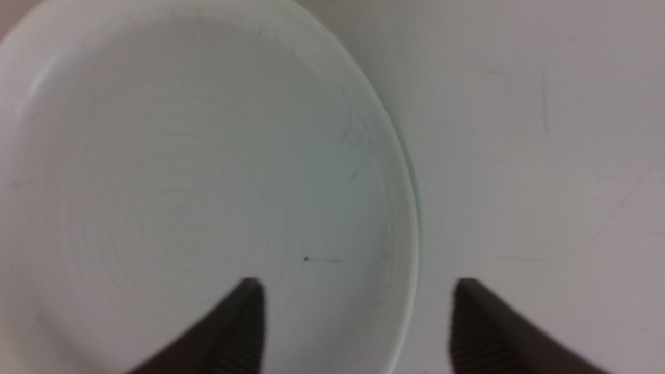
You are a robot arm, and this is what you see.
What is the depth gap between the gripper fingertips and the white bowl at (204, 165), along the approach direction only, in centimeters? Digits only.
7.5
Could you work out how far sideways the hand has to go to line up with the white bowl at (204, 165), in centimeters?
left by 5.7
